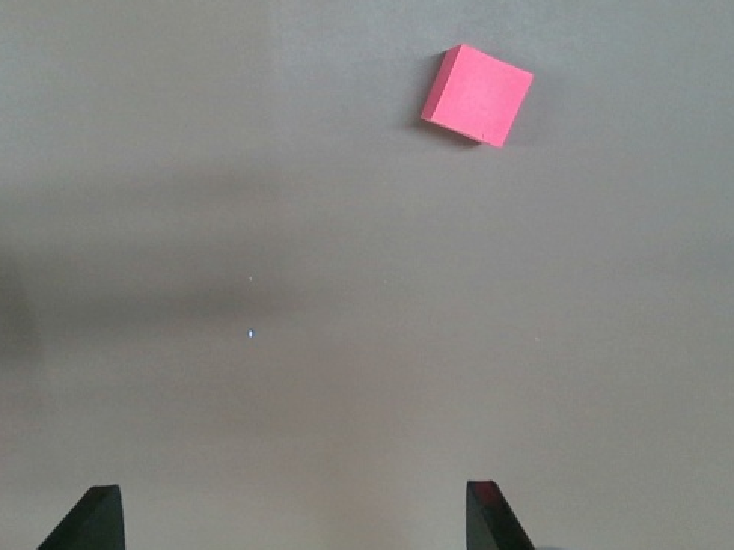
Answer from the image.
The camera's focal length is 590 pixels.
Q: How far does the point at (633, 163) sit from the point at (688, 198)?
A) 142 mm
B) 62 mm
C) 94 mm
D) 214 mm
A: B)
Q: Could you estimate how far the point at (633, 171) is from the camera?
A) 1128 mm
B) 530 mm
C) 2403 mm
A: B)
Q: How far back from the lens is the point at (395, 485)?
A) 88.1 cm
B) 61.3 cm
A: B)
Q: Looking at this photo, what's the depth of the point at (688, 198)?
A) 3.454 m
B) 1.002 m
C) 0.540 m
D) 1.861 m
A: C)
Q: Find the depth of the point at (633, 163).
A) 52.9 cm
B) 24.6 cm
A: A)
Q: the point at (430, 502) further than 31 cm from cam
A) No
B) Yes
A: B)
